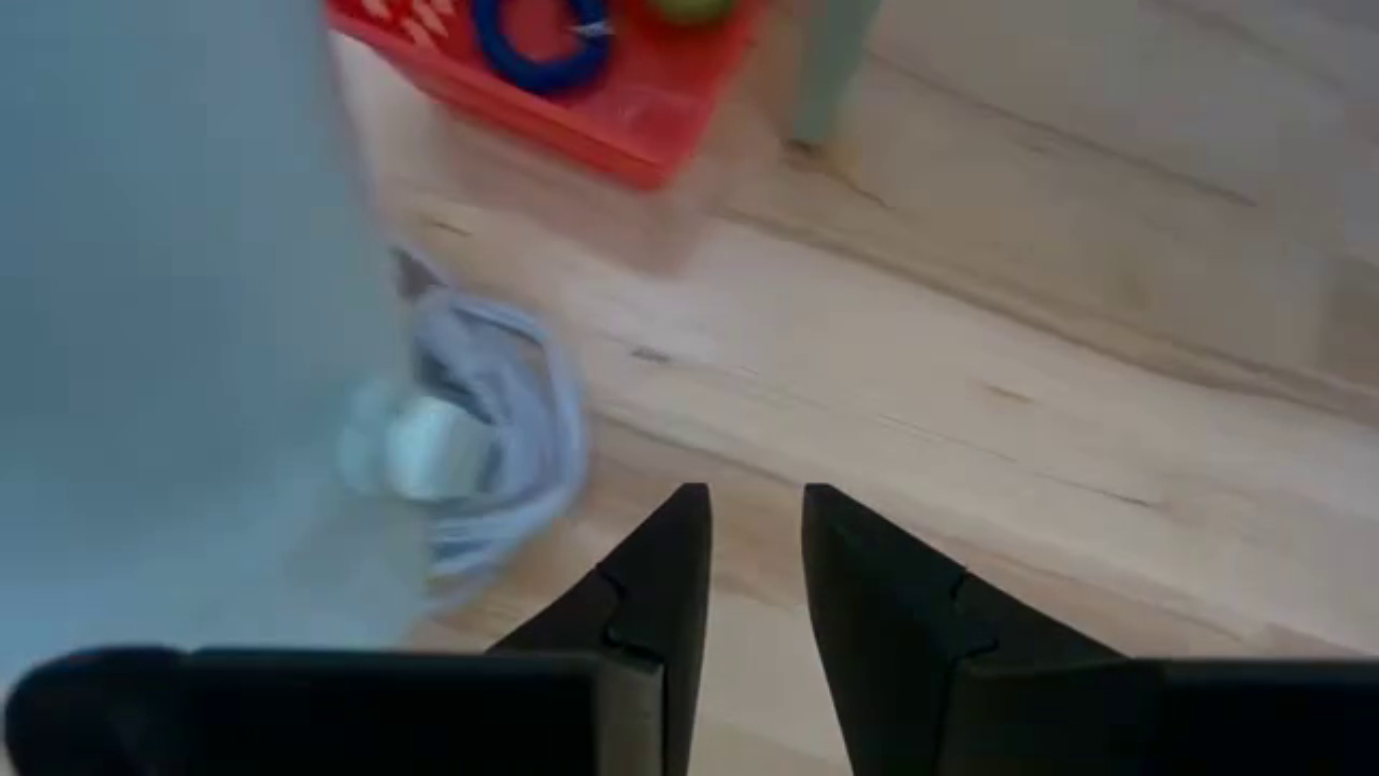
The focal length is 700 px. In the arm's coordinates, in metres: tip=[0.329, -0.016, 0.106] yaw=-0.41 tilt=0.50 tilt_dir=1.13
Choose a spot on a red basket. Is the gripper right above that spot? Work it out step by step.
Red basket: pixel (677, 78)
Where the gripper would land: (716, 500)
Offset right in the image ≈ -0.013 m
Offset up in the image ≈ 0.145 m
Image right, in the arm's axes = (cos(yaw), sin(yaw)) = (cos(-0.41), sin(-0.41)) = (0.917, -0.399)
Image up, in the arm's axes = (-sin(yaw), cos(yaw)) = (0.399, 0.917)
Move = offset right × image right + offset up × image up = -0.013 × (0.917, -0.399) + 0.145 × (0.399, 0.917) = (0.046, 0.138) m
Goal = tip + move = (0.329, -0.016) + (0.046, 0.138) = (0.375, 0.122) m
Length of the move = √(0.046² + 0.138²) = 0.145 m
Lined up (within 0.02 m)? 0.145 ≥ 0.02, so no
